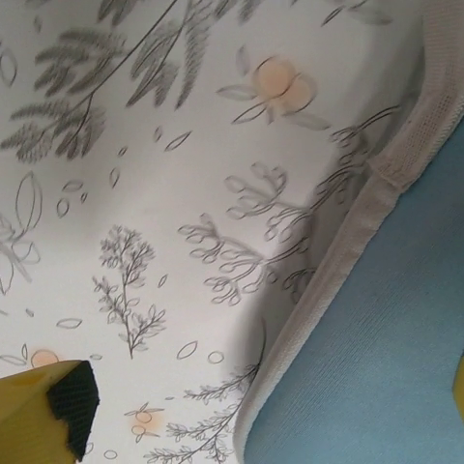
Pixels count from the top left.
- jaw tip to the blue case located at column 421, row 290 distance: 0.042 meters
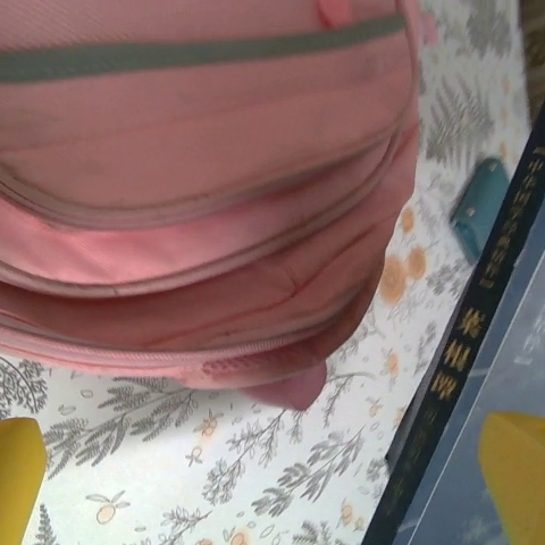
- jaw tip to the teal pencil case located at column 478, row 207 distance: 0.403 meters
